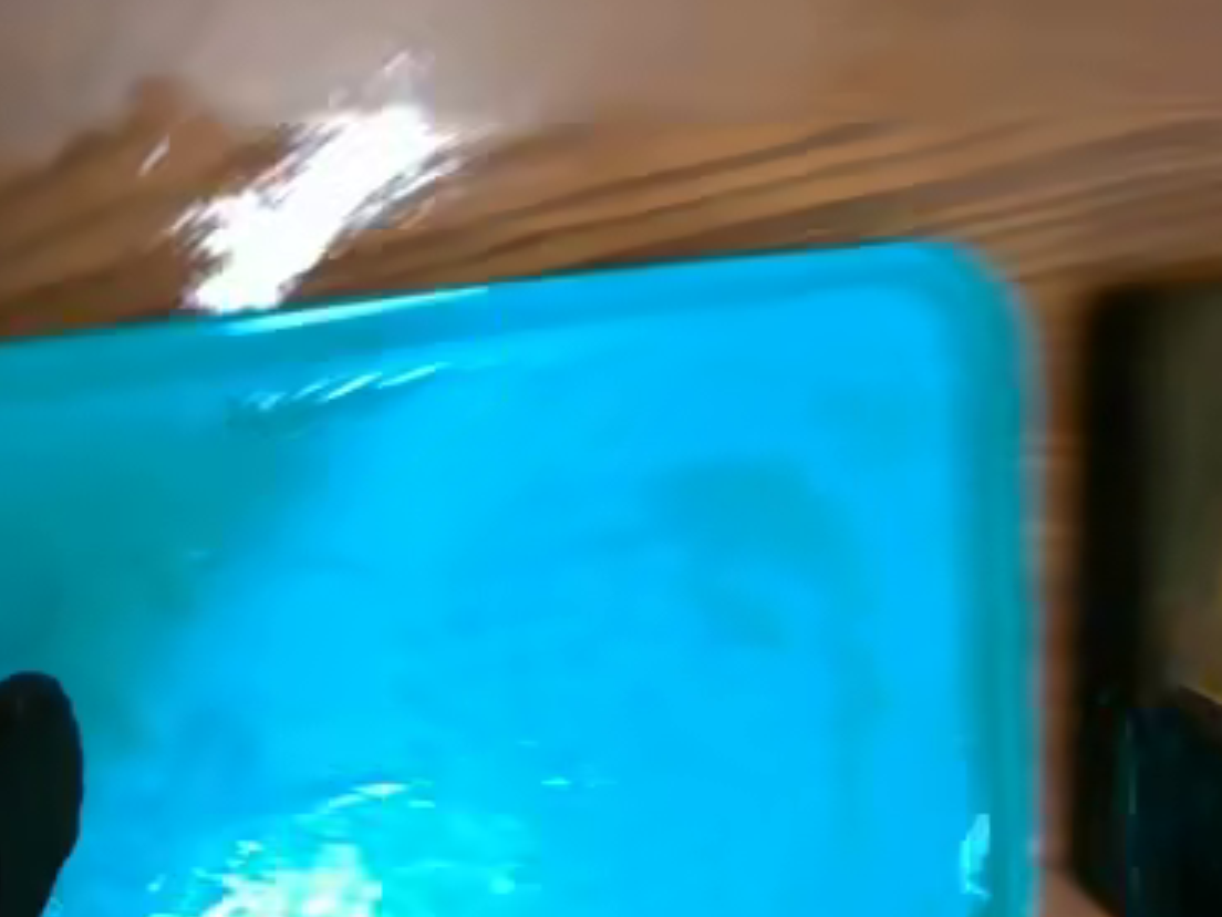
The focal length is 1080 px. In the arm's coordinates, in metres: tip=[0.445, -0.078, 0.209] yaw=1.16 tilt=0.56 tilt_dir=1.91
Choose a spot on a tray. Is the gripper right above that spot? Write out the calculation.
Tray: at (363, 579)
Spot straight below the gripper: (266, 412)
Gap right in the picture ≈ 0.027 m
Gap up in the picture ≈ -0.048 m
Picture right, in the arm's axes = (cos(yaw), sin(yaw)) = (cos(1.16), sin(1.16)) = (0.399, 0.917)
Picture up, in the arm's axes = (-sin(yaw), cos(yaw)) = (-0.917, 0.399)
Move = gap right × picture right + gap up × picture up = 0.027 × (0.399, 0.917) + (-0.048) × (-0.917, 0.399) = (0.055, 0.006) m
Goal = tip + move = (0.445, -0.078) + (0.055, 0.006) = (0.500, -0.072) m
Length of the move = √(0.055² + 0.006²) = 0.055 m
Lined up (within 0.02 m)? 0.055 ≥ 0.02, so no
